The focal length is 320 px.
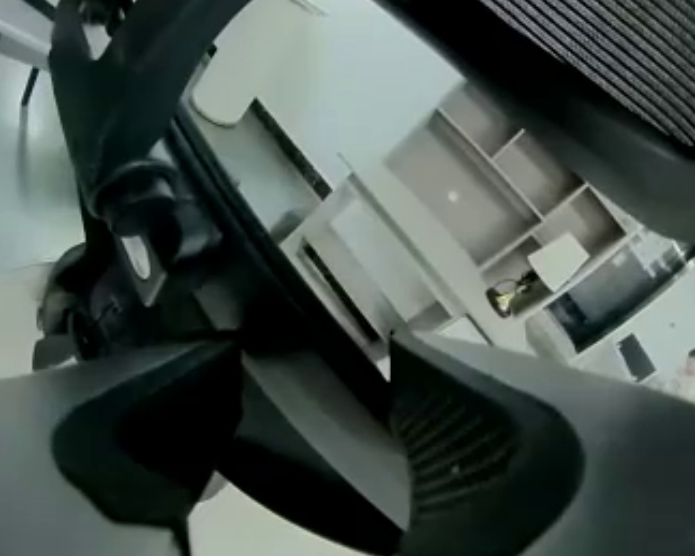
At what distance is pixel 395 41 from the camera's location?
1162 millimetres

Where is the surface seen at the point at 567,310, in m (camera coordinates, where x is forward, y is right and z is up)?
(3.903, 2.768, -0.535)

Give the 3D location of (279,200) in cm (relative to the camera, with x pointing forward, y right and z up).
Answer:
(153.1, -33.0, 36.9)

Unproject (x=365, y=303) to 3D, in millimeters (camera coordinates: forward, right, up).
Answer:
(1517, 83, -117)

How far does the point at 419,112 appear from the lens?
4.107 feet

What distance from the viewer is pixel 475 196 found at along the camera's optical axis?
51.83 inches

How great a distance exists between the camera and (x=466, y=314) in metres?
1.096

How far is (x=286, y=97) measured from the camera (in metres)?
1.517

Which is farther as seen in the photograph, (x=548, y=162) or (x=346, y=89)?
(x=346, y=89)

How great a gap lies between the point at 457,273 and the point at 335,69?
109.1 centimetres

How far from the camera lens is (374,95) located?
1312 mm

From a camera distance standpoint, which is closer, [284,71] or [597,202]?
[597,202]

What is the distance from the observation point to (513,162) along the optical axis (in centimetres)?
117.5

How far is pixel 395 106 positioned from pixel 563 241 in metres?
0.873

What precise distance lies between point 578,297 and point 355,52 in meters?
4.001

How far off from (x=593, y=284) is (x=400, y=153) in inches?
142.45

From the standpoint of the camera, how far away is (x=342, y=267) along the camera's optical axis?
60.16 inches

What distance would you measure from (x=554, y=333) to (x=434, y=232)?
3.543 m

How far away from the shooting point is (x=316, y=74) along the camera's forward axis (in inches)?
54.92

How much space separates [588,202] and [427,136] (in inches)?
27.84
